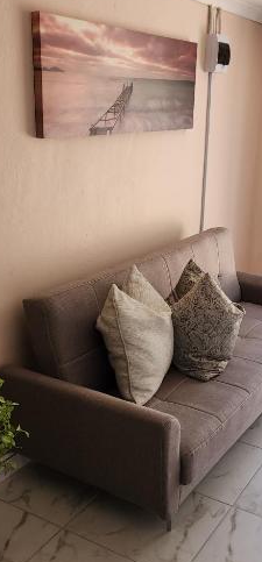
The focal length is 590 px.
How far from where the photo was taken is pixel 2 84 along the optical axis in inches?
87.5

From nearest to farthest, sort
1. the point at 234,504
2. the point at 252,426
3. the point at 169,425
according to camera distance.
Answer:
the point at 169,425 → the point at 234,504 → the point at 252,426

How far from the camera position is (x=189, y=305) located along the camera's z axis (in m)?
2.69

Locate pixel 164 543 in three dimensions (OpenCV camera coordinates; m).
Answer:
(0.12, 0.96, 2.08)

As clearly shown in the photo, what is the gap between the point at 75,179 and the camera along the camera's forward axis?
2.69m

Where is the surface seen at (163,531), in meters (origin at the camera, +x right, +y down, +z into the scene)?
(0.12, 0.94, 2.15)

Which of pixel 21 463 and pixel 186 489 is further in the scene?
pixel 21 463

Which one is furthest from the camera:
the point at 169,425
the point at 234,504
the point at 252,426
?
the point at 252,426

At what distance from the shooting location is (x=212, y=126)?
3915mm

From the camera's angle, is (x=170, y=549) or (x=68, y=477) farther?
(x=68, y=477)

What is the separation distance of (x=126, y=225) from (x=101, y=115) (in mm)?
630

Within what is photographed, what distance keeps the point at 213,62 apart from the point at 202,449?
248cm

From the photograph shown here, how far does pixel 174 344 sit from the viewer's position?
265 cm

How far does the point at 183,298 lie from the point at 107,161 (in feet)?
2.53

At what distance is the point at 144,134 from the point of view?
318 cm

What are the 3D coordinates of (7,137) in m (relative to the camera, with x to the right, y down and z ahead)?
(-0.48, -0.55, 2.28)

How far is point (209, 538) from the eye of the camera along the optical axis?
6.95 ft

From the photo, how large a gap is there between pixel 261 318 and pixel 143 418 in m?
1.59

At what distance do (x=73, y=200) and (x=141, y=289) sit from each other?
52 cm

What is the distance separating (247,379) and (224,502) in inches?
21.2

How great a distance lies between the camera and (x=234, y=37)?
3.97 m

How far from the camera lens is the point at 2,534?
2.10 m
